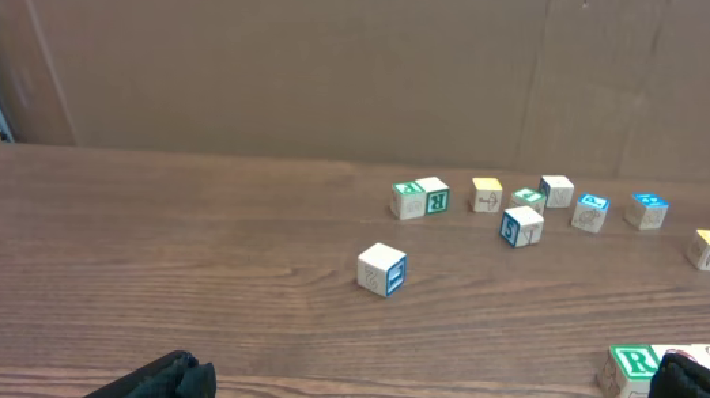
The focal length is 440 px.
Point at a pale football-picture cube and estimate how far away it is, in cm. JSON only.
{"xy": [382, 262], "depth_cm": 36.5}
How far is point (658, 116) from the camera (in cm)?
58.9
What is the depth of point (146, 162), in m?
0.576
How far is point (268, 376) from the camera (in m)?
0.295
